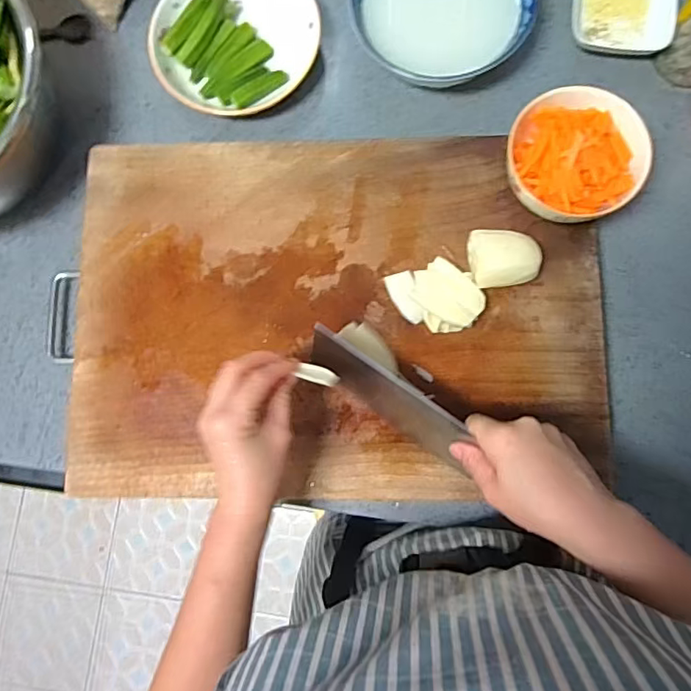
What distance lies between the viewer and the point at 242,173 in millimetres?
534

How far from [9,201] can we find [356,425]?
0.435m

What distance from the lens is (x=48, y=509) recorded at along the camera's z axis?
126.7 cm

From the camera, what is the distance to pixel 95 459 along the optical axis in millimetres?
499

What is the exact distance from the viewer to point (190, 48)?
1.810ft

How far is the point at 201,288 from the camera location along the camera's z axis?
0.519 metres

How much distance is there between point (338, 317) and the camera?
20.06 inches

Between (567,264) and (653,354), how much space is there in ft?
0.401

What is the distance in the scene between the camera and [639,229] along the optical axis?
20.92 inches

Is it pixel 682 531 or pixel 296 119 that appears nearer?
pixel 682 531

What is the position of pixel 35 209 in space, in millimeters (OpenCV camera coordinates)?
(-328, -144, 570)

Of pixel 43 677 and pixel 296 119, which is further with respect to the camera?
pixel 43 677

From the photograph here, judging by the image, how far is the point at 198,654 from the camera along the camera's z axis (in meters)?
0.370

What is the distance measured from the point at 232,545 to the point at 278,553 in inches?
34.85

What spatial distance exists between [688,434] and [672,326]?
103 millimetres

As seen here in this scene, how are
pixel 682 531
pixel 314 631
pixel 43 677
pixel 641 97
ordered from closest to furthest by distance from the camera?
pixel 314 631
pixel 682 531
pixel 641 97
pixel 43 677

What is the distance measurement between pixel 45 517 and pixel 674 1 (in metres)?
1.467

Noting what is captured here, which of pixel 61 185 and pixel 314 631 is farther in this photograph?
pixel 61 185

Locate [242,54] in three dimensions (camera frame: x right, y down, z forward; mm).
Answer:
(-108, -304, 561)

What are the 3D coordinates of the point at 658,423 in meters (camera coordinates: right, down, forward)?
(0.294, 0.073, 0.506)

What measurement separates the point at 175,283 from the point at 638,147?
0.431 meters

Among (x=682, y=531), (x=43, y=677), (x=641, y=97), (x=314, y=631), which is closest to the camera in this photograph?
(x=314, y=631)

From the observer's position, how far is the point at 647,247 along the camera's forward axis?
1.739 feet
